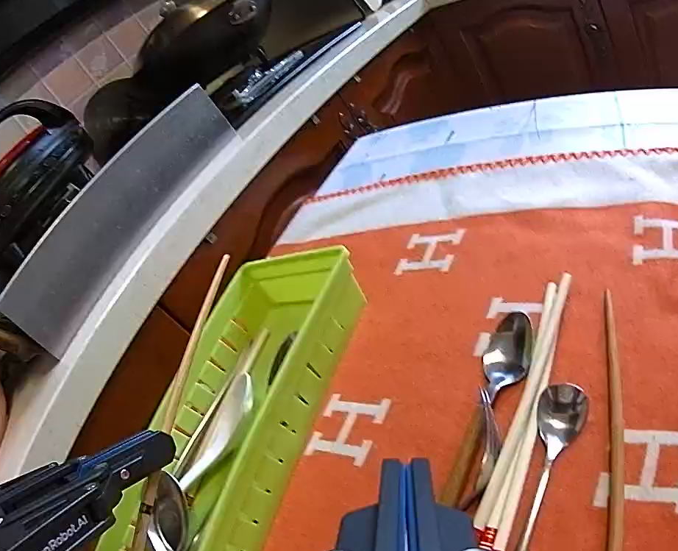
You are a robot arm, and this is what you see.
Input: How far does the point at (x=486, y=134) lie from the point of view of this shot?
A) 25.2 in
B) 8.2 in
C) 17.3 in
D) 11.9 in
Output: C) 17.3 in
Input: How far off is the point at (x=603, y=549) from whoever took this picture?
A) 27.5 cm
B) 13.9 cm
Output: B) 13.9 cm
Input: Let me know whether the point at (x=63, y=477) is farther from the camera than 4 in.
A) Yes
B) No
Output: A) Yes
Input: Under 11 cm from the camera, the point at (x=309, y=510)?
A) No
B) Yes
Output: A) No
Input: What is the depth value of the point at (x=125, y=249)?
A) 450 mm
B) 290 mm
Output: A) 450 mm
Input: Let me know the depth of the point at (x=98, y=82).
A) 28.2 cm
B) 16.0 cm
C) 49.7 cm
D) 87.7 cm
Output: D) 87.7 cm
